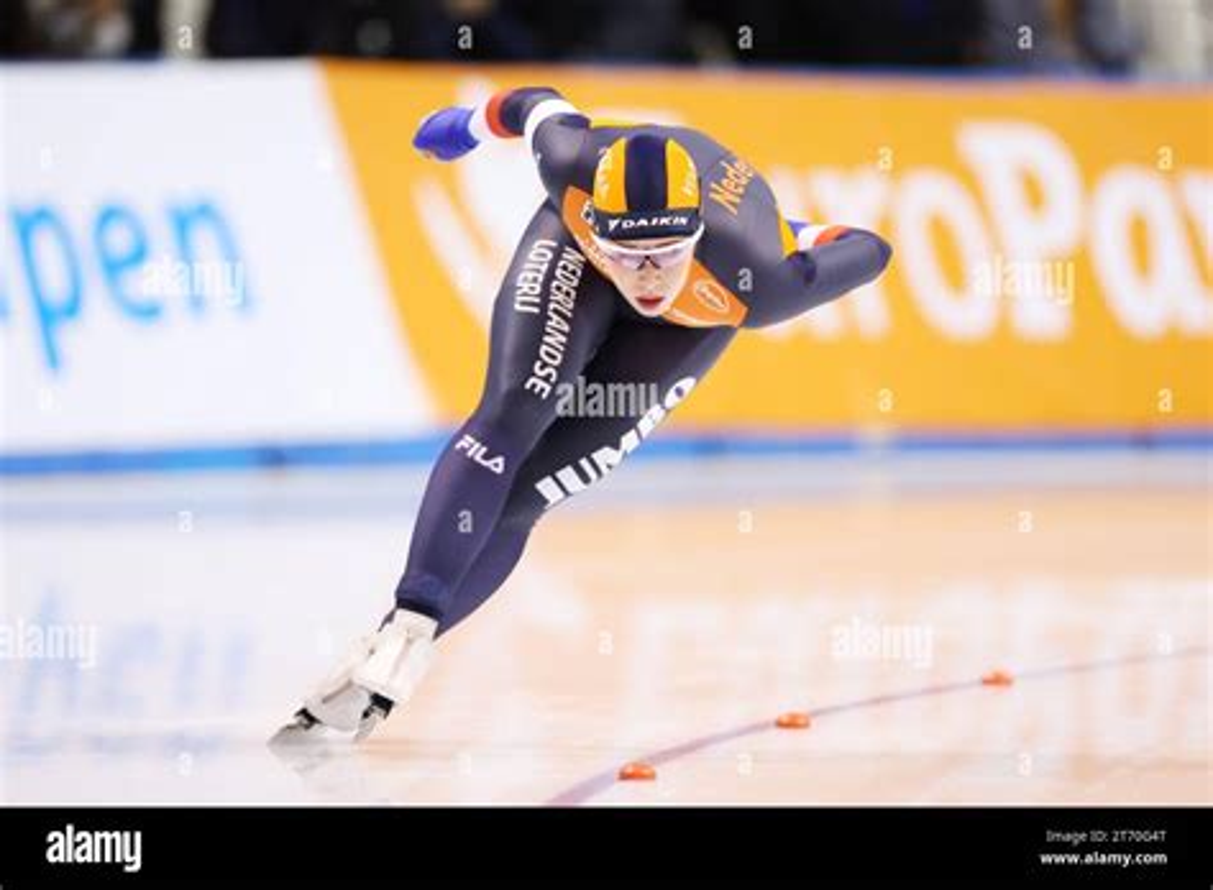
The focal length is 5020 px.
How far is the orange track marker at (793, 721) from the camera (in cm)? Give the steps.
Opposite edges: (775, 720), (811, 720)
Physical size parallel to the image plane ≈ 10.3 cm
Size in pixels = 811 − 775 = 36 px
Distance = focal length × physical size / size in pixels = 5020 × 10.3 / 36 = 1436.3 cm
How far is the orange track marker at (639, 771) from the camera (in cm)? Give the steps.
Opposite edges: (618, 773), (656, 772)
Physical size parallel to the image plane ≈ 9.6 cm
Size in pixels = √((656 − 618)² + (773 − 772)²) = 38 px
Distance = focal length × physical size / size in pixels = 5020 × 9.6 / 38 = 1268.2 cm
